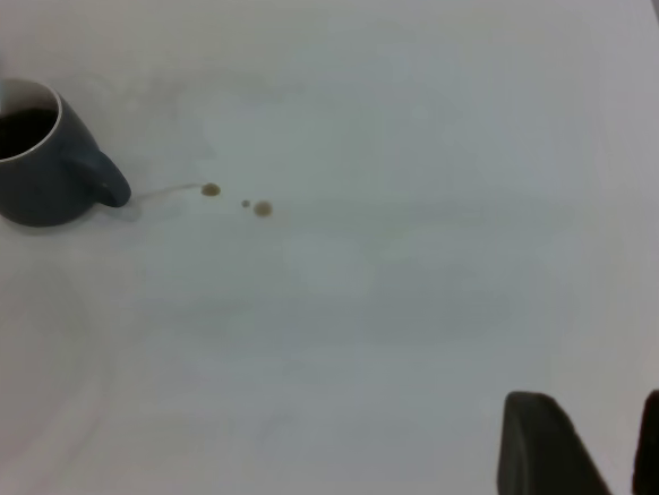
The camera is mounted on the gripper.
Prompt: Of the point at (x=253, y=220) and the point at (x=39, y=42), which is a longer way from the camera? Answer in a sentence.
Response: Of the point at (x=253, y=220) and the point at (x=39, y=42), the camera is farther from the point at (x=39, y=42).

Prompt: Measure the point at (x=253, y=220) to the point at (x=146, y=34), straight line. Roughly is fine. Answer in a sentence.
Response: The estimated distance from the point at (x=146, y=34) to the point at (x=253, y=220) is 24 cm.

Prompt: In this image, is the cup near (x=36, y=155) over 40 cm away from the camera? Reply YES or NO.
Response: YES

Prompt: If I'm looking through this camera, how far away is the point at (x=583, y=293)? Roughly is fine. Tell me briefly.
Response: The scene depth at the point at (x=583, y=293) is 53 cm.

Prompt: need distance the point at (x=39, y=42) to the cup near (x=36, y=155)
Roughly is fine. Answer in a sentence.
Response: distance from the point at (x=39, y=42) to the cup near (x=36, y=155) is roughly 23 cm

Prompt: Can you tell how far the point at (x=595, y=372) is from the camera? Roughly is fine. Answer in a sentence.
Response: Along the camera's viewing axis, the point at (x=595, y=372) is 49 cm out.

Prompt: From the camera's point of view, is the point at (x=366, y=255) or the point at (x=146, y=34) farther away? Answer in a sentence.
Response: Between the point at (x=146, y=34) and the point at (x=366, y=255), the more distant from the lens is the point at (x=146, y=34).

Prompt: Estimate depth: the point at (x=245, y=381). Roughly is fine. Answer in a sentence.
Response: Seen from the camera, the point at (x=245, y=381) lies at a depth of 49 cm.

